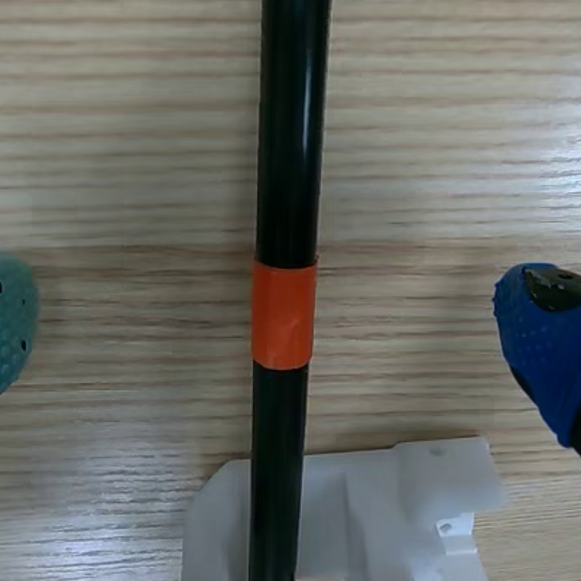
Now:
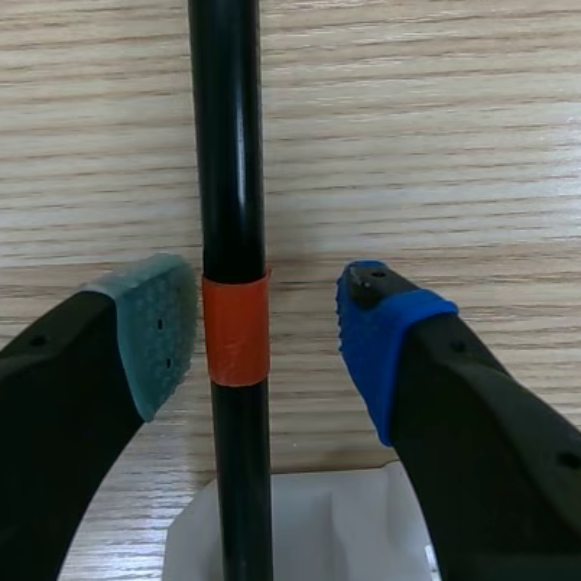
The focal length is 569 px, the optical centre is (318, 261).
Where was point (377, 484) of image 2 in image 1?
[390, 464]
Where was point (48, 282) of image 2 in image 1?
[73, 263]
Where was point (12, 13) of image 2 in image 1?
out of view
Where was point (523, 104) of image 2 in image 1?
[552, 104]
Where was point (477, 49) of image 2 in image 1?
[515, 50]
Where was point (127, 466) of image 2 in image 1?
[140, 449]
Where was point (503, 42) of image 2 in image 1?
[540, 44]
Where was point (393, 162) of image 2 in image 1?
[428, 154]
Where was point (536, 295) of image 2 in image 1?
hidden
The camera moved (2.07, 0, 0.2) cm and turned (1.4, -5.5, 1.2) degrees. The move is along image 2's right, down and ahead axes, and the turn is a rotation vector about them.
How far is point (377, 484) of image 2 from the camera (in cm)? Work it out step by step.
Match in image 1: (390, 464)
Lens distortion: small
With the camera's turn undone = (390, 464) rotated by (-1.4, 5.5, -1.2) degrees = (452, 481)
Parallax in x = 452 - 377 = 75 px
Pixels from centre = 452 - 318 = 134 px
Depth = (focal length × move right - pixels from centre × move ahead) / parallax = (569 × 2.07 - 134 × 0.2) / 75 = (1177.83 - 26.8) / 75 = 1151.03 / 75 = 15.3 cm
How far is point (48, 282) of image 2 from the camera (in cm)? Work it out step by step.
Match in image 1: (73, 263)
Lens distortion: small
With the camera's turn undone = (73, 263) rotated by (-1.4, 5.5, -1.2) degrees = (135, 281)
Parallax in x = 135 - 48 = 87 px
Pixels from centre = 135 - 318 = -183 px
Depth = (focal length × move right - pixels from centre × move ahead) / parallax = (569 × 2.07 - (-183) × 0.2) / 87 = (1177.83 - (-36.6)) / 87 = 1214.43 / 87 = 14.0 cm
